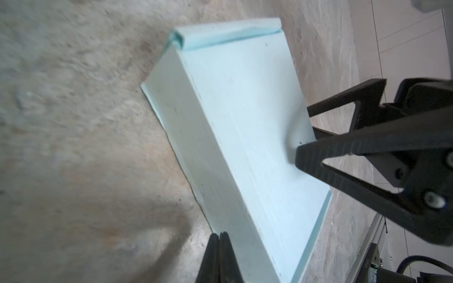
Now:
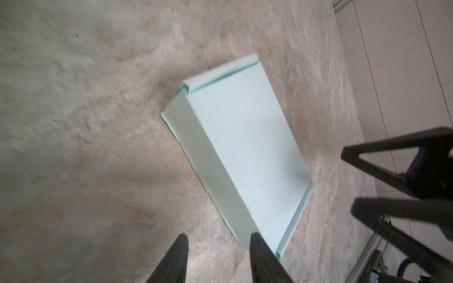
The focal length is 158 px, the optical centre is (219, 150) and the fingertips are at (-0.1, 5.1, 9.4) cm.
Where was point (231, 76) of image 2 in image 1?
[246, 40]
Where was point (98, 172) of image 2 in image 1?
[41, 180]
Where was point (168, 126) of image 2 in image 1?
[151, 105]
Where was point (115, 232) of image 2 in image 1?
[74, 269]
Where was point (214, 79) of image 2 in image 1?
[223, 39]
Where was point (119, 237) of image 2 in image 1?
[80, 275]
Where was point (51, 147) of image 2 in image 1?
out of view
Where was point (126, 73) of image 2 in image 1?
[89, 24]
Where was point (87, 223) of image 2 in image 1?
[23, 262]
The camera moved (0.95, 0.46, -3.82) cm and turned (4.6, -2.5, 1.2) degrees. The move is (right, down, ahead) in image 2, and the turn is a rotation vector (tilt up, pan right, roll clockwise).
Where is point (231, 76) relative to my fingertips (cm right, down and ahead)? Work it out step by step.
Same point in image 1: (246, 40)
Lens distortion: small
Corrected for the turn = (246, 40) rotated by (-4.6, 2.5, -1.2) degrees = (250, 57)
Parallax in x = 250 - 231 = 19 px
Pixels from centre = 250 - 219 = 31 px
Depth = (focal length · move right - pixels from centre · move ahead) / parallax = (158 · 0.95 - 31 · (-3.82)) / 19 = (150.1 - (-118.42)) / 19 = 268.52 / 19 = 14.1 cm
Right of the camera ≈ 1.1 cm
Down from the camera ≈ -6.2 cm
From the fingertips = (right, down, depth) - fingertips = (1.1, -6.2, 14.1) - (-0.1, 5.1, 9.4) = (1.2, -11.3, 4.7) cm
If I closed now, would that point be between the fingertips? no
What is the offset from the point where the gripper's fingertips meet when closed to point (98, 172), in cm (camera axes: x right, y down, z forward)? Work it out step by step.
Same point in image 1: (41, 180)
Lens distortion: small
Corrected for the turn = (41, 180) rotated by (-4.6, 2.5, -1.2) degrees = (54, 195)
Parallax in x = 54 - 98 = -44 px
Pixels from centre = 54 - 219 = -165 px
Depth = (focal length · move right - pixels from centre · move ahead) / parallax = (158 · 0.95 - (-165) · (-3.82)) / (-44) = (150.1 - 630.3) / (-44) = -480.2 / (-44) = 10.9 cm
Right of the camera = (x - centre x) · depth / focal length = (98 - 219) · 10.9 / 158 = -8.3 cm
Down from the camera = (y - centre y) · depth / focal length = (172 - 150) · 10.9 / 158 = 1.5 cm
From the fingertips = (right, down, depth) - fingertips = (-8.3, 1.5, 10.9) - (-0.1, 5.1, 9.4) = (-8.2, -3.6, 1.5) cm
If I closed now, would that point be between the fingertips? no
